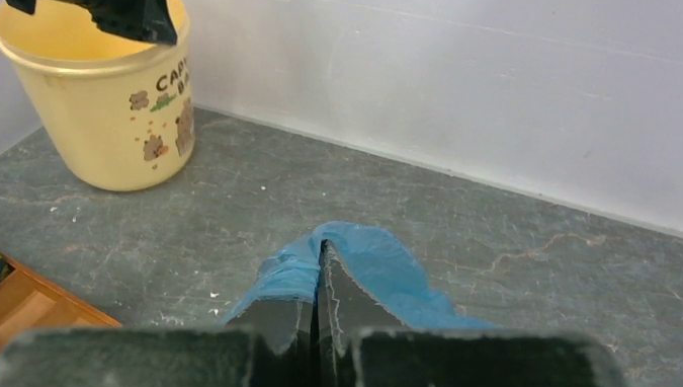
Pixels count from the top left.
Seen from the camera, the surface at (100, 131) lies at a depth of 578 millimetres.
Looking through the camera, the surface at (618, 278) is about 598 millimetres away.
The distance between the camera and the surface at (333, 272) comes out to 110 millimetres.
